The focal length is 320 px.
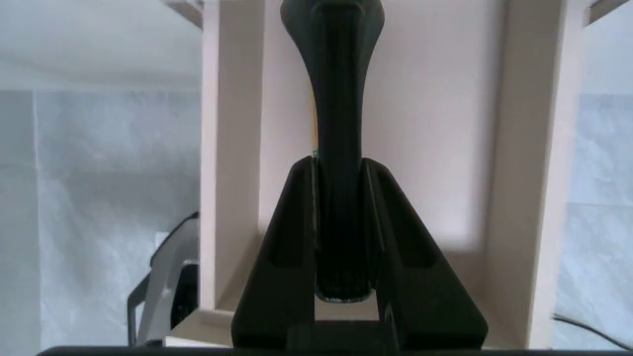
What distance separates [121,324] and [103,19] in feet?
3.498

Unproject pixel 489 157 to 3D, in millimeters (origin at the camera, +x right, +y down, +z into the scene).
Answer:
(234, -23, 431)

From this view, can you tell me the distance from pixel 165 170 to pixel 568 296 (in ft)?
3.712

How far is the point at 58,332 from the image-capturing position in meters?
1.135

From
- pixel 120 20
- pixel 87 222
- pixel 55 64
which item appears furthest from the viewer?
pixel 87 222

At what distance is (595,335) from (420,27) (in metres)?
0.876

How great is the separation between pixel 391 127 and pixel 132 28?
35.5 centimetres

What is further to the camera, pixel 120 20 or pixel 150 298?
pixel 150 298

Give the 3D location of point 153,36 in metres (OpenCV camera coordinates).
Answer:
(-0.210, -0.182, 0.424)

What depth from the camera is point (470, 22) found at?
410mm

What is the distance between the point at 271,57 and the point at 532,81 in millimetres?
328

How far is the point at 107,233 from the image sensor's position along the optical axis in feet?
3.412

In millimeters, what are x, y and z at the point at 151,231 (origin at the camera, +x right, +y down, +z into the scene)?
(-504, 179, 1008)

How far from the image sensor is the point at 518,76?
0.378 meters

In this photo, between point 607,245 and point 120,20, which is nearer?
point 120,20

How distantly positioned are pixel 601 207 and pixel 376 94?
69.0cm

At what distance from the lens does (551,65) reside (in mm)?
319

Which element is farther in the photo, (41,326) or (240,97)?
(41,326)

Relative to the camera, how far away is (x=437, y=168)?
1.471 feet

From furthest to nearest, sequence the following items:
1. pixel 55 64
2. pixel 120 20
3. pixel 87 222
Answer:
pixel 87 222 → pixel 55 64 → pixel 120 20

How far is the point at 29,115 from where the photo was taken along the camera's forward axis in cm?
101.6

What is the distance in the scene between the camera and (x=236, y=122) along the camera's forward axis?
39.7 centimetres

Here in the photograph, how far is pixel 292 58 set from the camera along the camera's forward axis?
0.466 meters
